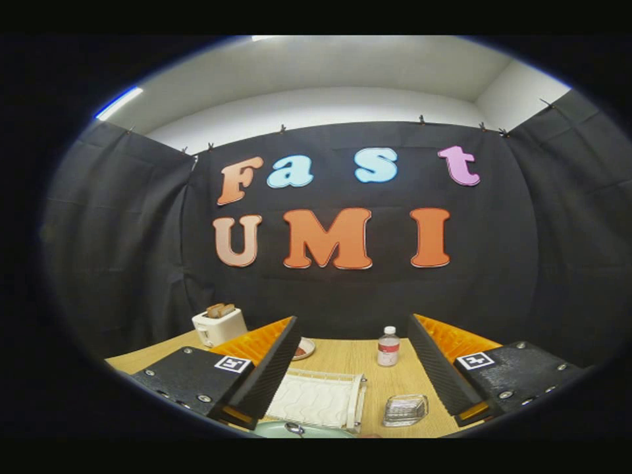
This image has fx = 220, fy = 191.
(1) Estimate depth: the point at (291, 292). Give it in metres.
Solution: 0.863
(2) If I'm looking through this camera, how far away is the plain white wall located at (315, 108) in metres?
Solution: 1.157
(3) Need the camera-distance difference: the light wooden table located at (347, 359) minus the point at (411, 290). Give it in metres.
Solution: -0.112
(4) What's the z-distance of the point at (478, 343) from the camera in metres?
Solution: 0.074
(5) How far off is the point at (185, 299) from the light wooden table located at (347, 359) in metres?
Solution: 0.922
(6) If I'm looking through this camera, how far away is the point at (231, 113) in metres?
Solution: 1.323
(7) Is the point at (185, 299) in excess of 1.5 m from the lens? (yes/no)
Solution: no
